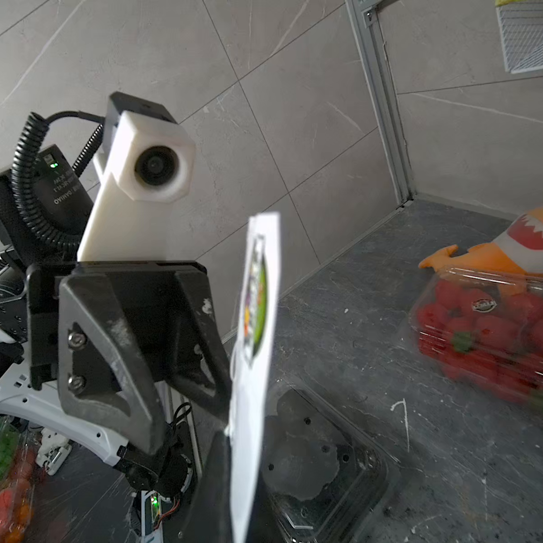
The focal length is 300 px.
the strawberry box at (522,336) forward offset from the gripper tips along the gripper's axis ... 0.24 m
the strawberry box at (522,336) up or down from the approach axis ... down
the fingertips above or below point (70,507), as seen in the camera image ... above
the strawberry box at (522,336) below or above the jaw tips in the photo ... above
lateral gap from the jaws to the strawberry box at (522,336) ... right: 0.34 m
